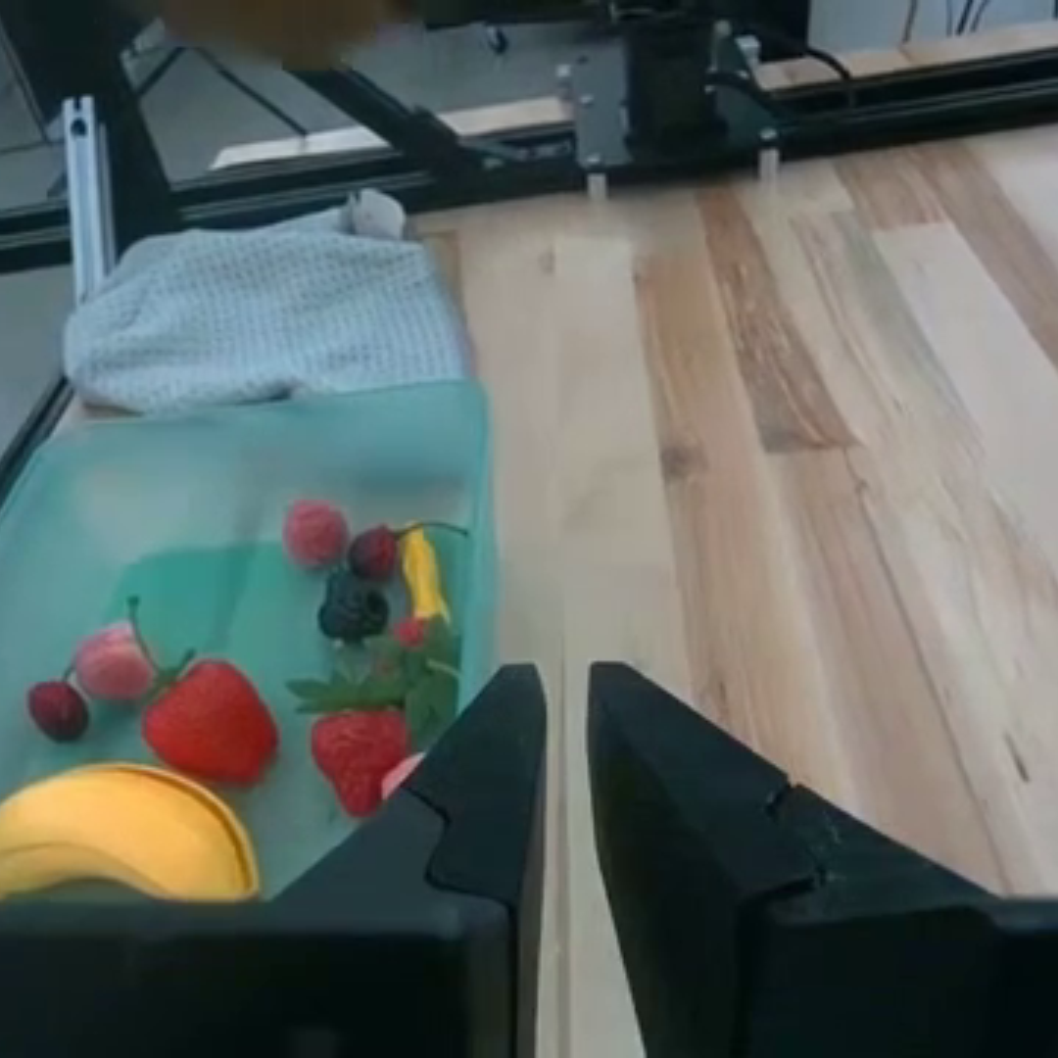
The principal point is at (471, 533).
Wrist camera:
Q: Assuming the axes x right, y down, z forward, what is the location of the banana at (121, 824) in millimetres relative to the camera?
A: [-107, 89, 291]
